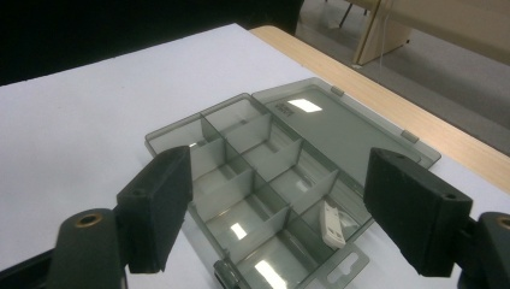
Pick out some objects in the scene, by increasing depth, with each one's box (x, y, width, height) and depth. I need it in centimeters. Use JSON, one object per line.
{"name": "small white plastic object", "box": [320, 201, 25, 47], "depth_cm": 21.5}
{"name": "clear gray plastic organizer box", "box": [146, 78, 294, 211], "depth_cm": 24.7}

